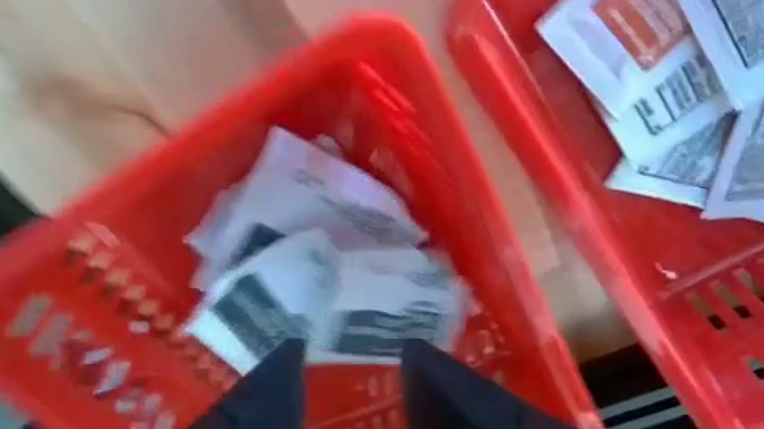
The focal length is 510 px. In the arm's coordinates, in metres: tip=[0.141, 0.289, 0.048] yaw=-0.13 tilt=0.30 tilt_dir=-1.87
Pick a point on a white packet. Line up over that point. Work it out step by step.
White packet: pixel (747, 18)
Where the gripper would land: (357, 258)
Gap right in the picture ≈ 0.082 m
Gap up in the picture ≈ 0.057 m
Picture right, in the arm's axes = (cos(yaw), sin(yaw)) = (cos(-0.13), sin(-0.13)) = (0.992, -0.130)
Picture up, in the arm's axes = (-sin(yaw), cos(yaw)) = (0.130, 0.992)
Move = gap right × picture right + gap up × picture up = 0.082 × (0.992, -0.130) + 0.057 × (0.130, 0.992) = (0.089, 0.046) m
Target = tip + move = (0.141, 0.289) + (0.089, 0.046) = (0.230, 0.335) m
Length of the move = √(0.089² + 0.046²) = 0.100 m
Lined up already (within 0.02 m)? 0.100 ≥ 0.02, so no
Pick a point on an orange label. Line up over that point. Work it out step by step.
Orange label: pixel (637, 8)
Where the gripper would land: (357, 258)
Gap right in the picture ≈ 0.059 m
Gap up in the picture ≈ 0.059 m
Picture right, in the arm's axes = (cos(yaw), sin(yaw)) = (cos(-0.13), sin(-0.13)) = (0.992, -0.130)
Picture up, in the arm's axes = (-sin(yaw), cos(yaw)) = (0.130, 0.992)
Move = gap right × picture right + gap up × picture up = 0.059 × (0.992, -0.130) + 0.059 × (0.130, 0.992) = (0.066, 0.051) m
Target = tip + move = (0.141, 0.289) + (0.066, 0.051) = (0.207, 0.340) m
Length of the move = √(0.066² + 0.051²) = 0.083 m
Lined up already (within 0.02 m)? 0.083 ≥ 0.02, so no
